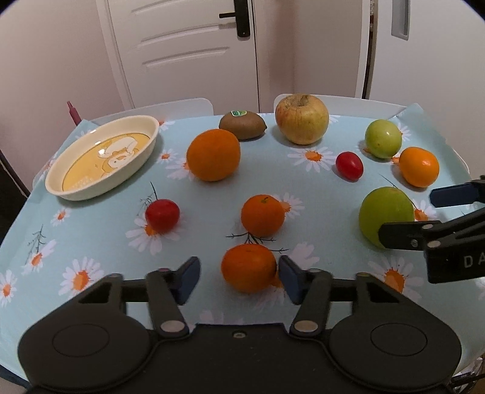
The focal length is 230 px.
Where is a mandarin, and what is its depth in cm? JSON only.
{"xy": [214, 152], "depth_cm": 22.3}
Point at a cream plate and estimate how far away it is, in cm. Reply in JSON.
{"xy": [110, 153], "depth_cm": 31.7}
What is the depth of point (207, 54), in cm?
96.5
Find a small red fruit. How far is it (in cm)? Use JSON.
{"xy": [349, 164], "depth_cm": 22.9}
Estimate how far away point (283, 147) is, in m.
0.291
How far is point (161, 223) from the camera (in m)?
0.196
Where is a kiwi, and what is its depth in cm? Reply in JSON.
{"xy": [246, 125], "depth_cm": 28.8}
